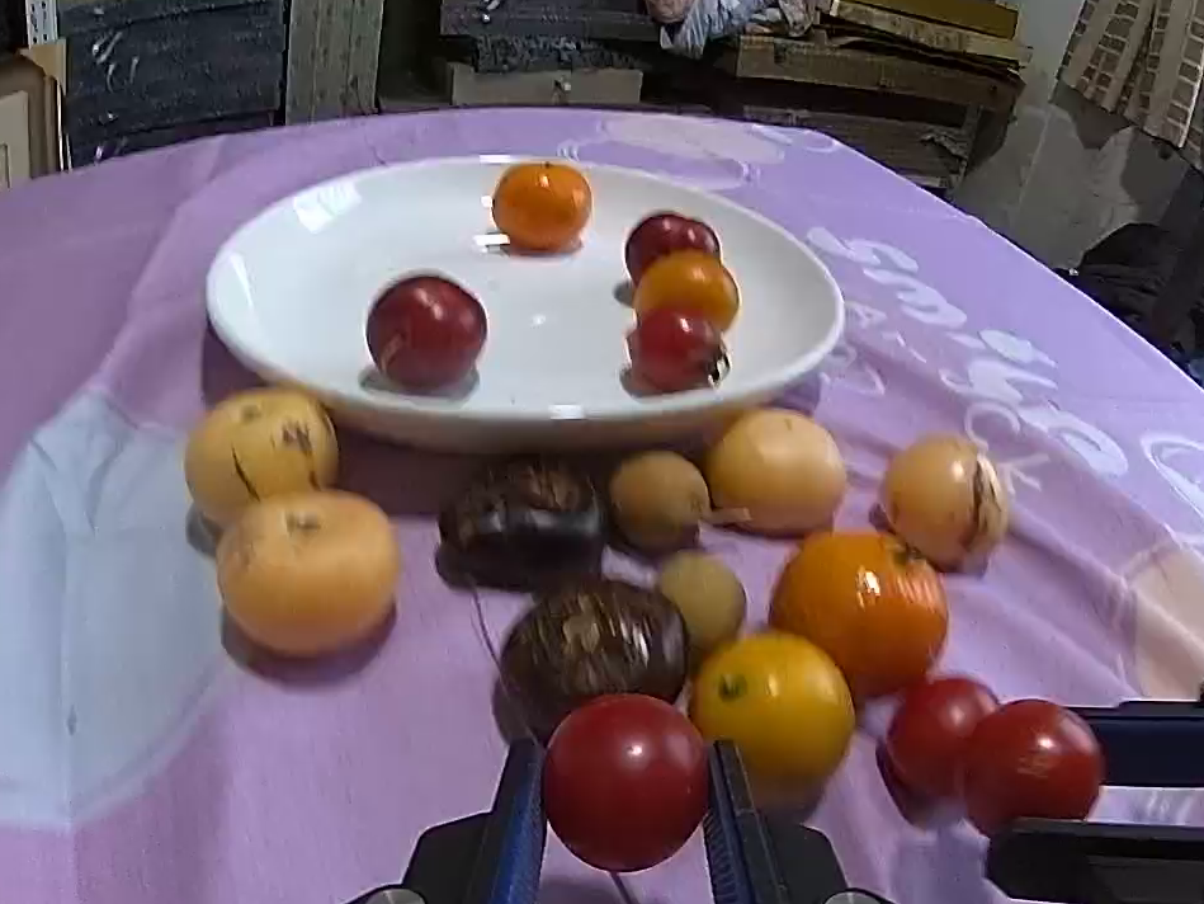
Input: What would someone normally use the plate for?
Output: Serving or holding food
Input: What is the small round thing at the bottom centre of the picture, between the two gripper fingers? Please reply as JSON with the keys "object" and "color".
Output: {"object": "small round fruit that looks like a cherry tomato", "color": "red"}
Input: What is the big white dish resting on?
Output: The white dish is resting on a table covered with a purple cloth.
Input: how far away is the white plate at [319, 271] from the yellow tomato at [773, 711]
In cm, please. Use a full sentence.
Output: The segment joining the yellow tomato at [773, 711] and the white plate at [319, 271] has a length of 27.9 cm.
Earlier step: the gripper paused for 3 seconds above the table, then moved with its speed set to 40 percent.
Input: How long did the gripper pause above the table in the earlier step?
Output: The gripper paused above the table for 3 seconds.
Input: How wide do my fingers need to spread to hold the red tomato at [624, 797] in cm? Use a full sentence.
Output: The red tomato at [624, 797] measures 2.4 cm across.
